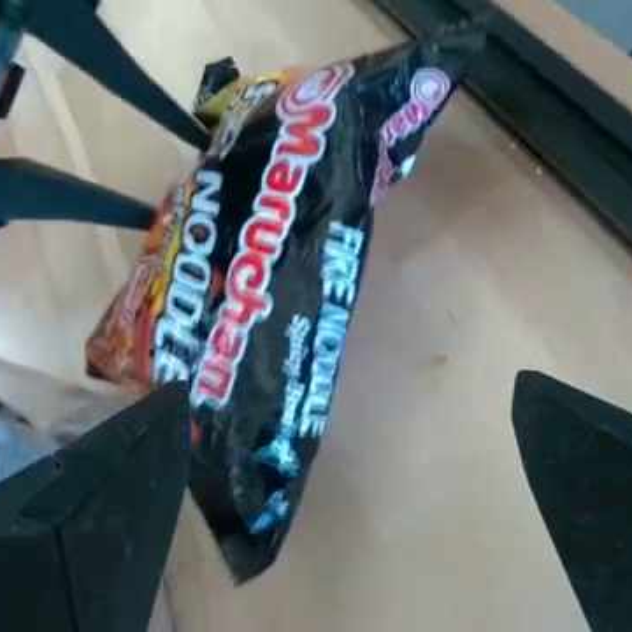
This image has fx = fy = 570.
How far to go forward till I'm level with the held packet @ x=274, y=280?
about 1.8 inches
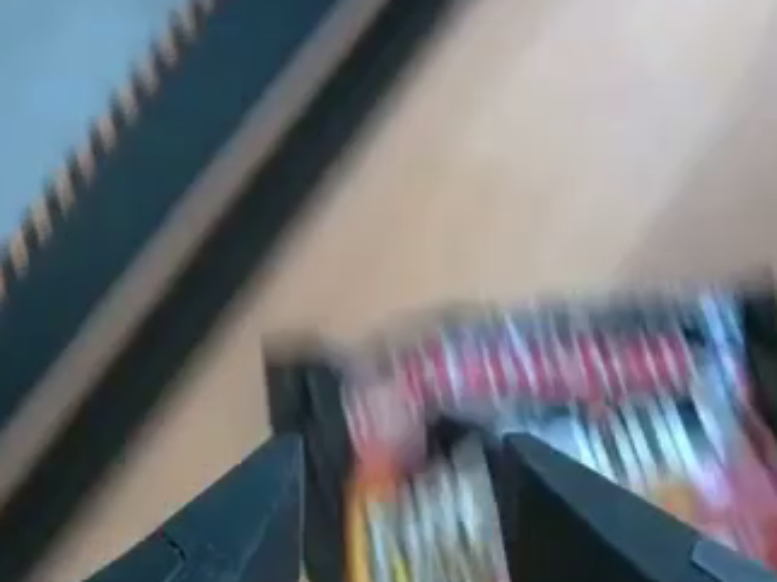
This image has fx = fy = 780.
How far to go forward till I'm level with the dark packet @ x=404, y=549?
about 2.4 inches
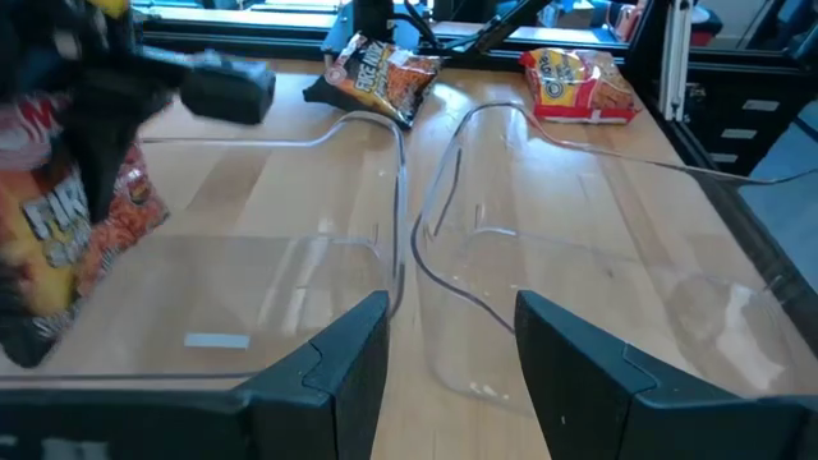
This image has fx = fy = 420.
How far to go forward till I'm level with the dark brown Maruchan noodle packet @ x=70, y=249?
about 3.6 inches
